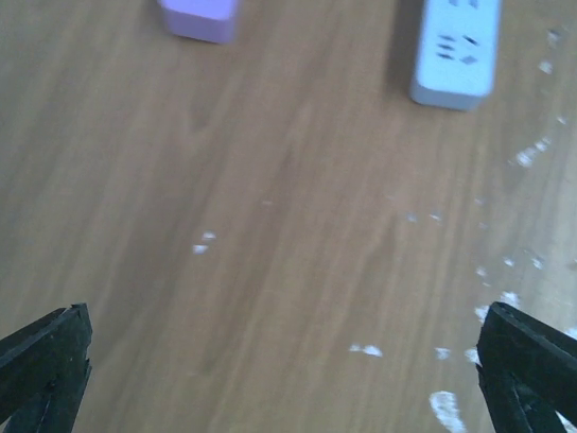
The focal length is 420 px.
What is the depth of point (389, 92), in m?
0.28
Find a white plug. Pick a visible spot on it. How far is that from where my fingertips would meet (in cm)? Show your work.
Where the fingertips would meet: at (281, 332), depth ≈ 9.5 cm
White plug: at (462, 9), depth ≈ 26.3 cm
Ahead = object depth − fingertip depth = 26.3 − 9.5 = 16.8 cm
Right of the fingertips ≈ 11.7 cm
Down from the fingertips ≈ -14.5 cm
Distance = √(ahead² + right² + down²) = √(16.8² + 11.7² + (-14.5)²) = 25.1 cm
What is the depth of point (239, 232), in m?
0.27
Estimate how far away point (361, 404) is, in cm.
23.9
